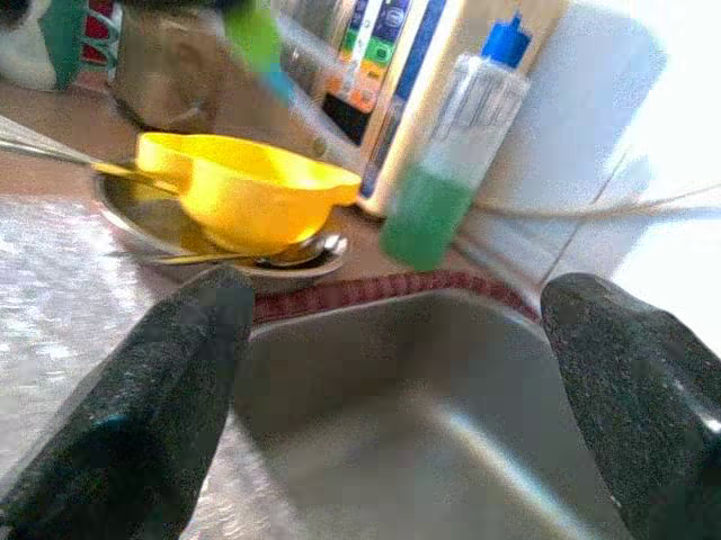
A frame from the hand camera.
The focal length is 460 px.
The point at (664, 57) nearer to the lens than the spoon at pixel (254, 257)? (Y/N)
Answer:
N
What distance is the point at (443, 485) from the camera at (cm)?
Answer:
~40.7 centimetres
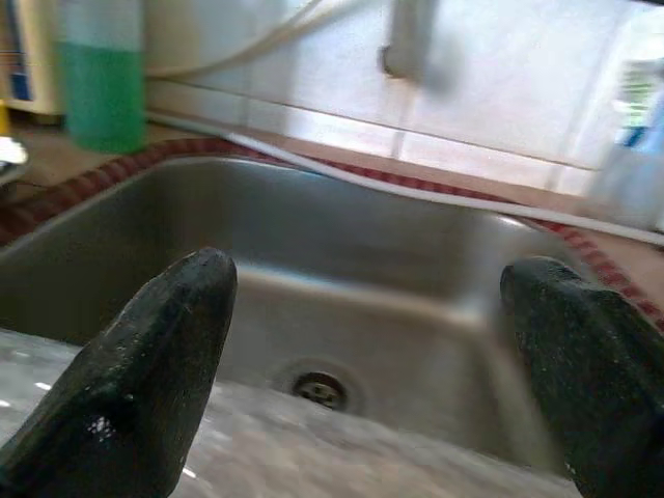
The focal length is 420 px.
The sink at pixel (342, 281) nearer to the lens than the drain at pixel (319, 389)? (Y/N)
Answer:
N
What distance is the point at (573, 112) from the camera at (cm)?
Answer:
~48.2 centimetres
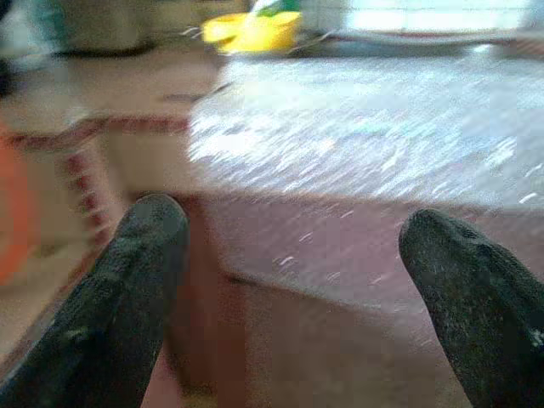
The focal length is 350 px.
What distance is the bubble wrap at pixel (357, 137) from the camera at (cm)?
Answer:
~28.7 centimetres
